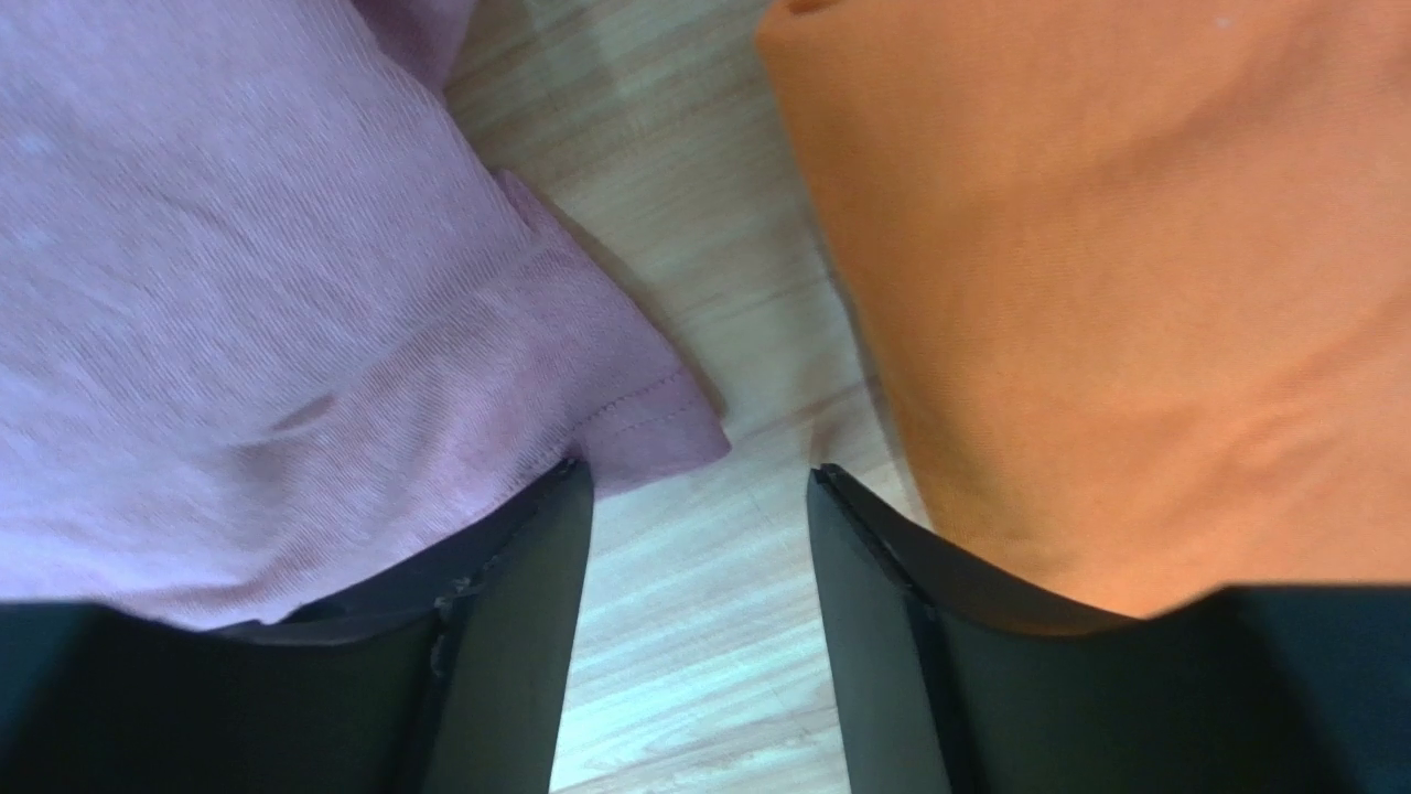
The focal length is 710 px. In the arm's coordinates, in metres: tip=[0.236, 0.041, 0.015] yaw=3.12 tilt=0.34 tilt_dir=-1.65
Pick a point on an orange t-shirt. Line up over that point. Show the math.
Orange t-shirt: pixel (1109, 169)
Going straight down, the gripper lands at: (692, 471)
Error right in the image ≈ 0.052 m
Error up in the image ≈ 0.070 m
Image right, in the arm's axes = (cos(yaw), sin(yaw)) = (cos(3.12), sin(3.12)) = (-1.000, 0.022)
Image up, in the arm's axes = (-sin(yaw), cos(yaw)) = (-0.022, -1.000)
Move = error right · image right + error up · image up = 0.052 · (-1.000, 0.022) + 0.070 · (-0.022, -1.000) = (-0.054, -0.069) m
Target = tip + move = (0.236, 0.041) + (-0.054, -0.069) = (0.182, -0.028) m
Length of the move = √((-0.054)² + (-0.069)²) = 0.088 m
Lined up before moving (within 0.02 m)? 0.088 ≥ 0.02, so no
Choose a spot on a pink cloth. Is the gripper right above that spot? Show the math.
Pink cloth: pixel (321, 340)
Going straight down, the gripper lands at: (692, 471)
Error right in the image ≈ -0.053 m
Error up in the image ≈ 0.047 m
Image right, in the arm's axes = (cos(yaw), sin(yaw)) = (cos(3.12), sin(3.12)) = (-1.000, 0.022)
Image up, in the arm's axes = (-sin(yaw), cos(yaw)) = (-0.022, -1.000)
Move = error right · image right + error up · image up = -0.053 · (-1.000, 0.022) + 0.047 · (-0.022, -1.000) = (0.052, -0.048) m
Target = tip + move = (0.236, 0.041) + (0.052, -0.048) = (0.288, -0.007) m
Length of the move = √(0.052² + (-0.048)²) = 0.071 m
Lined up (within 0.02 m)? 0.071 ≥ 0.02, so no
